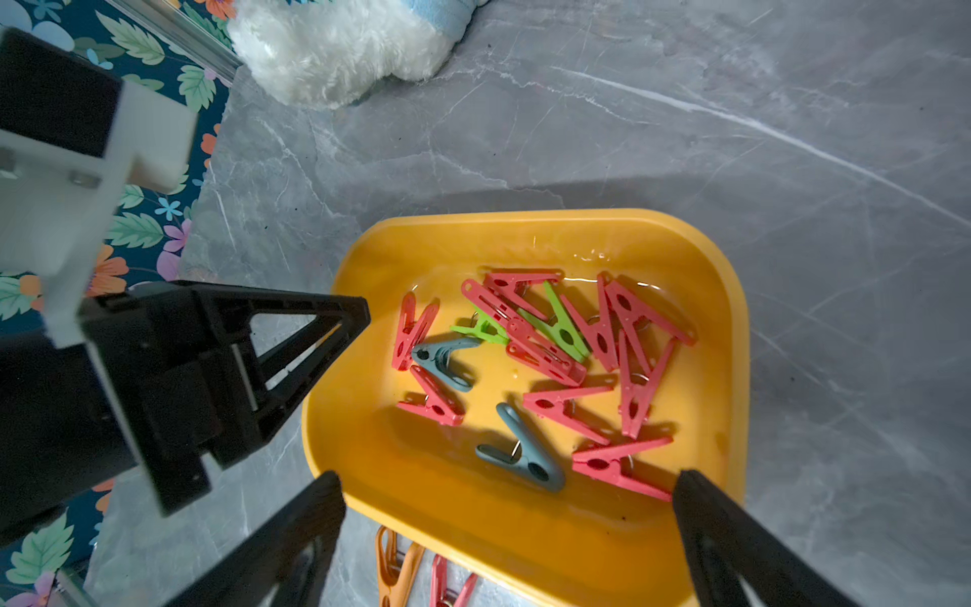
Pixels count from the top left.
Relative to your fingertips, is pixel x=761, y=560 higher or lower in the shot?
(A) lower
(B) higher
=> (A) lower
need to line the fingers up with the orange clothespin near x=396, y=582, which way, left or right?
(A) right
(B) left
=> (B) left
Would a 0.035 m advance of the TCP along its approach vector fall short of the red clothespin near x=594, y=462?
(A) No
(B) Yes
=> (B) Yes
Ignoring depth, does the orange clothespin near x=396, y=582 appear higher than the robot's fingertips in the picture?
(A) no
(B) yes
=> (A) no
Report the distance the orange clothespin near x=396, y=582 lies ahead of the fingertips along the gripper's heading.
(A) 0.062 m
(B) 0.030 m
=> (A) 0.062 m
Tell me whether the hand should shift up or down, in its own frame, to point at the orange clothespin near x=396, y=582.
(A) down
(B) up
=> (A) down
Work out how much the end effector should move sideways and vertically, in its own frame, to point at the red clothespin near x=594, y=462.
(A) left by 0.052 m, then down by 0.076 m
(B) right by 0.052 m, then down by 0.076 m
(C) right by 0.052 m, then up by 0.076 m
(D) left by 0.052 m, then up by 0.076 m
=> (B) right by 0.052 m, then down by 0.076 m
